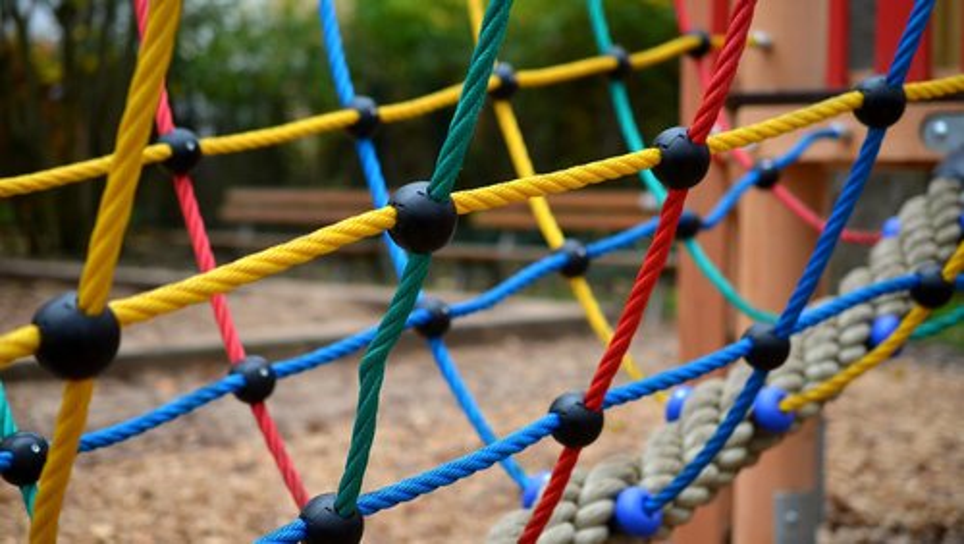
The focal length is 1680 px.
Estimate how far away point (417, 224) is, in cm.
117.7
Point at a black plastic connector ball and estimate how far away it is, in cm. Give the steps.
Location: (76, 338)
Opposite edges: (35, 313), (110, 361)
Span in the image = sqrt((110 - 35)**2 + (361 - 313)**2) = 89 px
Actual span ~ 5.6 cm
Distance = focal length * actual span / span in the image = 1680 * 5.6 / 89 = 105.7 cm
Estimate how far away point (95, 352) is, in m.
1.07
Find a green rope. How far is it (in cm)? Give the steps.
Location: (374, 380)
Opposite edges: (340, 514), (413, 255)
Span in the image = sqrt((413 - 340)**2 + (514 - 255)**2) = 269 px
Actual span ~ 19.0 cm
Distance = focal length * actual span / span in the image = 1680 * 19.0 / 269 = 118.7 cm
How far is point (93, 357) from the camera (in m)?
1.07
